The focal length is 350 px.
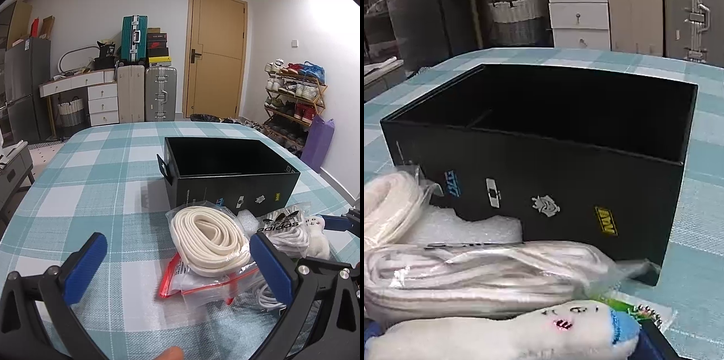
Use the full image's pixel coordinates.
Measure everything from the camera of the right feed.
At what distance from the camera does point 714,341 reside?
0.459ft

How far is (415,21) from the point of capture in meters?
2.151

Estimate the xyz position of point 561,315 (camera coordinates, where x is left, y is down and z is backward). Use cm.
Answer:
(-0.6, 4.1, -10.1)

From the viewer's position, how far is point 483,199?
0.195m

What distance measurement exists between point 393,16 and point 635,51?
1.692 meters

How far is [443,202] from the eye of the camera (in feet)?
0.702

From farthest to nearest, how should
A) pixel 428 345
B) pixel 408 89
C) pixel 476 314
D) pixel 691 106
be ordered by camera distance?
pixel 408 89
pixel 691 106
pixel 476 314
pixel 428 345

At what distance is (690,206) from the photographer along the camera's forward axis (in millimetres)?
224

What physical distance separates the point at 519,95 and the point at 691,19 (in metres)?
1.673

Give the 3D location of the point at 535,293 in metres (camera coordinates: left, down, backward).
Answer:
(0.002, 0.038, -0.114)

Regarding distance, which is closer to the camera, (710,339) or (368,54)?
(710,339)

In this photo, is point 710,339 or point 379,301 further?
point 710,339

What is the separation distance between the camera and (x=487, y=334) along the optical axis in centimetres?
9.0

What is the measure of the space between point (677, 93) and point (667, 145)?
41 mm

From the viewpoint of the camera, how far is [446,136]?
0.591 feet

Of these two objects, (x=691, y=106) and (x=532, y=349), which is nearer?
(x=532, y=349)

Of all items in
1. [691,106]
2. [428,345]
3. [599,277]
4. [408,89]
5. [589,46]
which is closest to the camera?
[428,345]

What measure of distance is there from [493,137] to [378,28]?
9.817 ft

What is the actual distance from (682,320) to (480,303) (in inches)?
4.18

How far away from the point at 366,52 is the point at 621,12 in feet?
7.386

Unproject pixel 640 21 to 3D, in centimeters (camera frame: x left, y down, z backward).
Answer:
(-52.7, -86.3, -169.3)

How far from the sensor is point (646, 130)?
0.817 ft

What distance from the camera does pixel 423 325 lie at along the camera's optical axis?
8.9 centimetres
